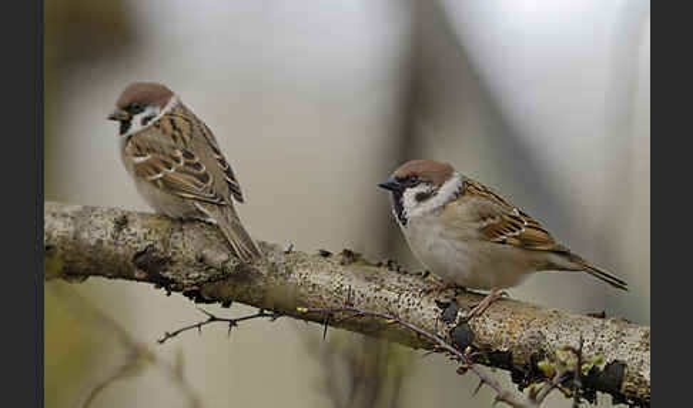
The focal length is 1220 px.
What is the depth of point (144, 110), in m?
0.71
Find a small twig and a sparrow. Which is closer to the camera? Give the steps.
Small twig: pixel (217, 320), depth ≈ 52.8 cm
Sparrow: pixel (475, 231), depth ≈ 65.7 cm
Comparison: 52.8 < 65.7
Closer: small twig
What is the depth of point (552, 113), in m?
0.68
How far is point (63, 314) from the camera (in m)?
0.58
